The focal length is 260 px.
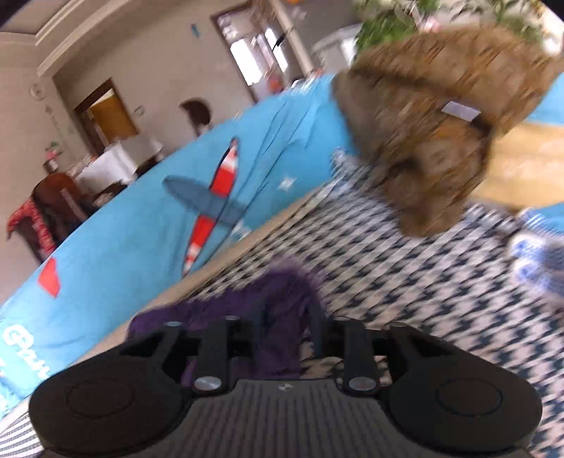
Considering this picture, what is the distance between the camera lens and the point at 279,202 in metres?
0.390

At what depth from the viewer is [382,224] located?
28.8 centimetres

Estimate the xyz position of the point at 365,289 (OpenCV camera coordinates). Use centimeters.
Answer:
(7.4, 4.1, 23.0)

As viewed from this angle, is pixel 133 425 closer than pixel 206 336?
Yes

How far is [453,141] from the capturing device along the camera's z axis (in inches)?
6.38

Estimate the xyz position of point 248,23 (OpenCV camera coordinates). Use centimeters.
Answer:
(-59.7, -367.6, 319.3)

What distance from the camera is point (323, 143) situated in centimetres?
38.9

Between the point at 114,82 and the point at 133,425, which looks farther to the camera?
the point at 114,82

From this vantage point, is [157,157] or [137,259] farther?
[157,157]

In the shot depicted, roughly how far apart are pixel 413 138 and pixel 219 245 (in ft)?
0.946

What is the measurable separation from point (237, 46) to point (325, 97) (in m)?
3.911

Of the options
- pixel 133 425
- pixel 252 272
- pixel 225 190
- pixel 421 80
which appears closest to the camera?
pixel 133 425

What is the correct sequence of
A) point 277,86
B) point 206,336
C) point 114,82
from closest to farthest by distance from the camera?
point 206,336 → point 114,82 → point 277,86

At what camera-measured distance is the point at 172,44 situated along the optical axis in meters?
2.692

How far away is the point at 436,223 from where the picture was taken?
0.225 metres

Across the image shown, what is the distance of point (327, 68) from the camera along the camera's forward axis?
136.6cm

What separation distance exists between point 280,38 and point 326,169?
182.8 cm

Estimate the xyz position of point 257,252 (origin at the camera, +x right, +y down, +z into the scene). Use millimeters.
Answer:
(-36, 11, 353)

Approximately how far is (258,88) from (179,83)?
121.5cm

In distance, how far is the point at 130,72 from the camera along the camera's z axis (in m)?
2.751

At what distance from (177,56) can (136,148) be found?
7.426ft

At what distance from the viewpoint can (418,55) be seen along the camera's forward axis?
159mm

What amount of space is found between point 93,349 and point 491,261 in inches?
21.50
